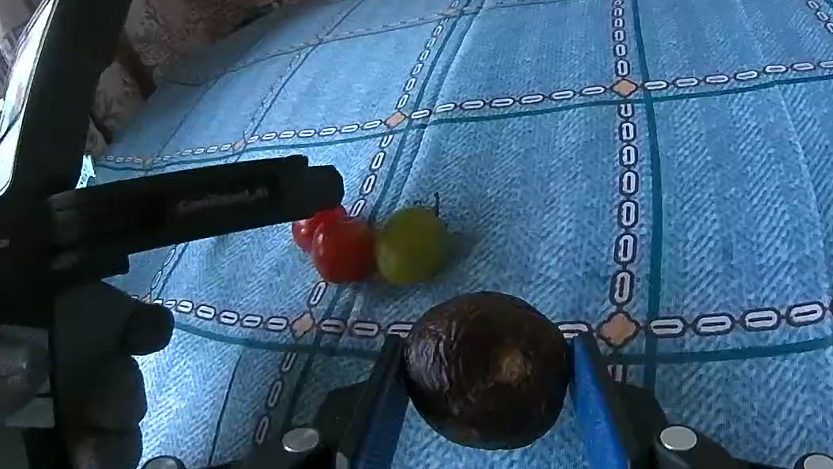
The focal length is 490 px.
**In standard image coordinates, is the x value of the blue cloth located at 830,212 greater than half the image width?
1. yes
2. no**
1.

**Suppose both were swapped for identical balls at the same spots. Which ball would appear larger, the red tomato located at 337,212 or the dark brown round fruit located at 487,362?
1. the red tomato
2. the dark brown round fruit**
2.

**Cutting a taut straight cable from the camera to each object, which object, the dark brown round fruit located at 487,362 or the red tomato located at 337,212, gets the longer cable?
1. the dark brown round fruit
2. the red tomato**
2.

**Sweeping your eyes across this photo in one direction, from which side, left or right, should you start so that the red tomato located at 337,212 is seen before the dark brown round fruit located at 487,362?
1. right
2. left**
2.

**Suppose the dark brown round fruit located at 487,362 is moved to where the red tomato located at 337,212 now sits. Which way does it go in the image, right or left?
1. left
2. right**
1.

